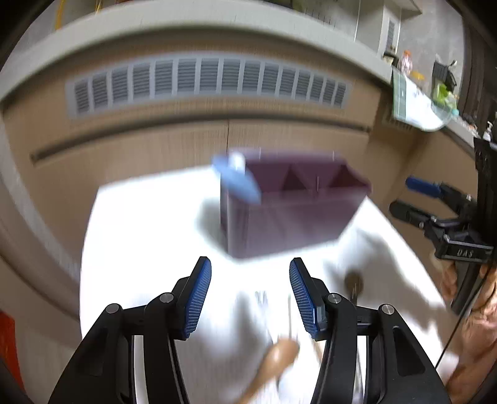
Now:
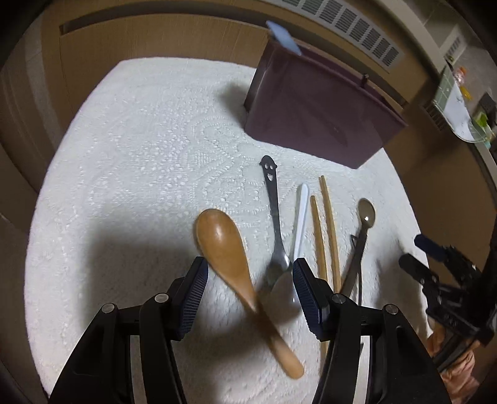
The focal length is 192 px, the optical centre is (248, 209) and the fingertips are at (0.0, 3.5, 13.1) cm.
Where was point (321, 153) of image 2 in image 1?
[302, 242]
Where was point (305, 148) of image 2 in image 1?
[286, 244]
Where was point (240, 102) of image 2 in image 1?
[217, 224]
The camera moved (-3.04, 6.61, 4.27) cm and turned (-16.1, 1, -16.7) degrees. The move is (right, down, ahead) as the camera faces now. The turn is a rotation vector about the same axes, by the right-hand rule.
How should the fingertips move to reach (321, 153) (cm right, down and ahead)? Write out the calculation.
Same point in image 1: (302, 242)
Lens distortion: too large to triangulate
Depth by eye ≈ 21.4 cm
Right of the camera ≈ 8.9 cm
Down from the camera ≈ -6.7 cm
Offset = (right, down, depth) - fingertips = (8.9, -6.7, 21.4) - (0.0, 3.5, 13.1) = (8.9, -10.2, 8.3) cm
Between the fingers? no
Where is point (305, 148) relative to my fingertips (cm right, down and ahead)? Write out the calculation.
Same point in image 1: (286, 244)
Lens distortion: too large to triangulate
Depth by eye ≈ 20.8 cm
Right of the camera ≈ 6.6 cm
Down from the camera ≈ -7.1 cm
Offset = (right, down, depth) - fingertips = (6.6, -7.1, 20.8) - (0.0, 3.5, 13.1) = (6.6, -10.6, 7.7) cm
Between the fingers? no
